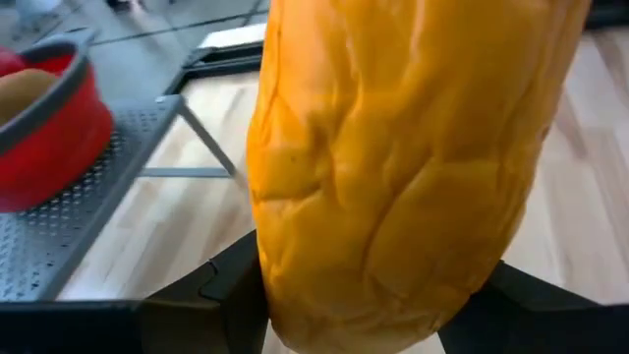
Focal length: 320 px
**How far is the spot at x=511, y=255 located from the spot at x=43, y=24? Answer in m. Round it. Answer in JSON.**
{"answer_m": 6.09}

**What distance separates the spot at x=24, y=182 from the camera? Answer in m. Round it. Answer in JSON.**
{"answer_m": 0.26}

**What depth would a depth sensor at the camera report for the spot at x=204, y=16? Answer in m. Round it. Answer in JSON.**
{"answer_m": 3.09}

